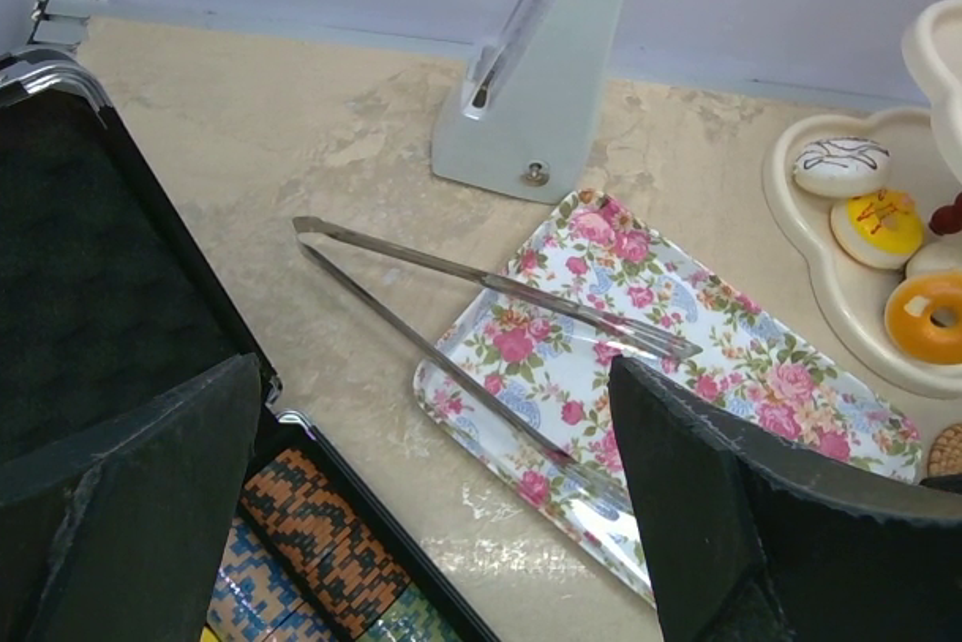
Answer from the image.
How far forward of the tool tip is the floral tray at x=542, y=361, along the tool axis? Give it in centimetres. 14.5 cm
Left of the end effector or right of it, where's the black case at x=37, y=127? left
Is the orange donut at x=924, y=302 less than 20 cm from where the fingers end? nope
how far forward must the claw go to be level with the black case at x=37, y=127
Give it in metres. 0.079 m
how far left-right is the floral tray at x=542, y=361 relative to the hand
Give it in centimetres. 5.9 cm to the right
